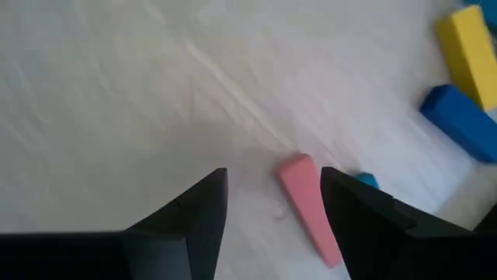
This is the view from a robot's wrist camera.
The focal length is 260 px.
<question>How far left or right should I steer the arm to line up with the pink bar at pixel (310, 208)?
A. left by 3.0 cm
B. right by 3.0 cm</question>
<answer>B. right by 3.0 cm</answer>
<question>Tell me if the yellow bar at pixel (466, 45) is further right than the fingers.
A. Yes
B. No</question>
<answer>A. Yes</answer>
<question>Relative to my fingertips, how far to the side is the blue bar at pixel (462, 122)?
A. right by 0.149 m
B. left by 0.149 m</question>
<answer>A. right by 0.149 m</answer>
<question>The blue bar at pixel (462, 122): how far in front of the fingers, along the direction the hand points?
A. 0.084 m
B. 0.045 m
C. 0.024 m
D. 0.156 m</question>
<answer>A. 0.084 m</answer>
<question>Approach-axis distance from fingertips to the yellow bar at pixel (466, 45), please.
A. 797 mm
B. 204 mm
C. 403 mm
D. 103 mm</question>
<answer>D. 103 mm</answer>
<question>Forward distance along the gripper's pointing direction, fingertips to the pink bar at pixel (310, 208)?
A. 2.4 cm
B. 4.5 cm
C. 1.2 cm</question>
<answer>B. 4.5 cm</answer>
